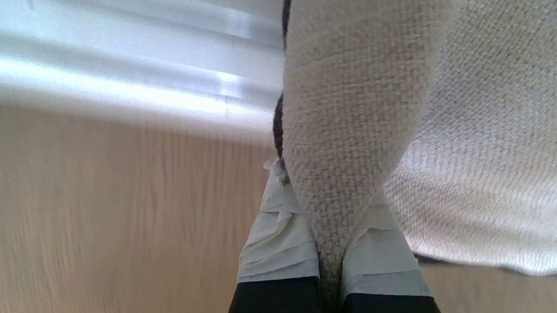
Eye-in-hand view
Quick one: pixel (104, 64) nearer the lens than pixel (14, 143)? Yes.
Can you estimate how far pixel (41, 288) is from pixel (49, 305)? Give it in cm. About 2.1 cm.
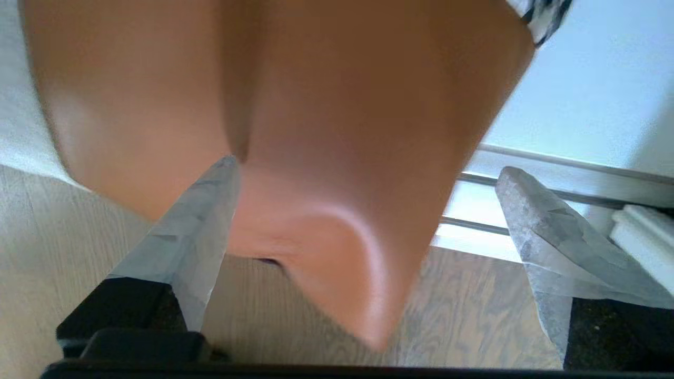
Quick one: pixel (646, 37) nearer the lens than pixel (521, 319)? Yes.
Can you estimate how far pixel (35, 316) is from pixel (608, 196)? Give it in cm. About 74.1 cm.
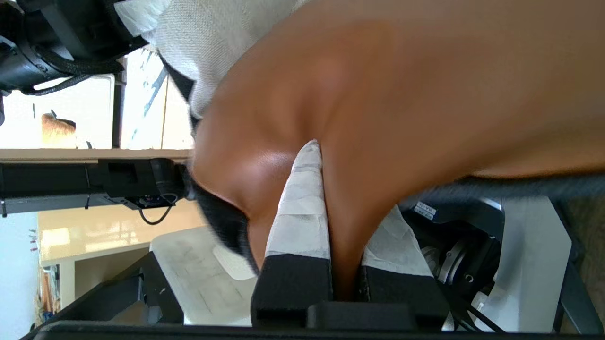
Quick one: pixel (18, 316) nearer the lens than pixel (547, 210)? No.
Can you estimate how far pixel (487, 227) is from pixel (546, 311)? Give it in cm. About 14.1 cm.
